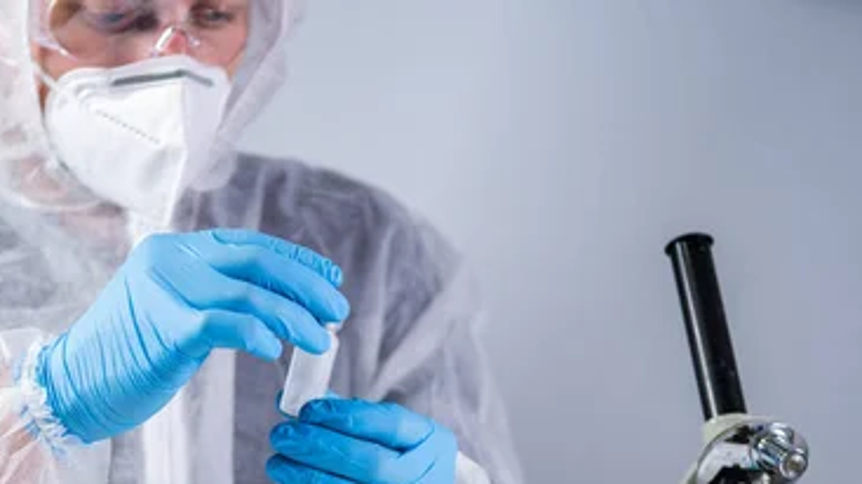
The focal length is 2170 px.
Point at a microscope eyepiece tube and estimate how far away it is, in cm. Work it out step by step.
Pixel: (705, 325)
Opposite edges: (687, 236), (726, 412)
Apparent size = √((726 - 687)² + (412 - 236)²) = 180 px
Physical size ≈ 10.6 cm
Distance from the camera = focal length · physical size / apparent size = 2170 · 10.6 / 180 = 127.8 cm
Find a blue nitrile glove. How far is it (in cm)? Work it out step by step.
Pixel: (184, 323)
Opposite edges: (45, 388), (327, 259)
Apparent size = √((327 - 45)² + (388 - 259)²) = 310 px
Physical size ≈ 16.9 cm
Distance from the camera = focal length · physical size / apparent size = 2170 · 16.9 / 310 = 118.3 cm
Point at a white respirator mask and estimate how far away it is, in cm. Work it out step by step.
Pixel: (137, 130)
Opposite edges: (50, 139), (224, 116)
Apparent size = √((224 - 50)² + (139 - 116)²) = 176 px
Physical size ≈ 11.0 cm
Distance from the camera = focal length · physical size / apparent size = 2170 · 11.0 / 176 = 135.6 cm
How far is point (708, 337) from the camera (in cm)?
126.5
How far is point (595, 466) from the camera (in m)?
1.563
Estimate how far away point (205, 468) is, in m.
1.426
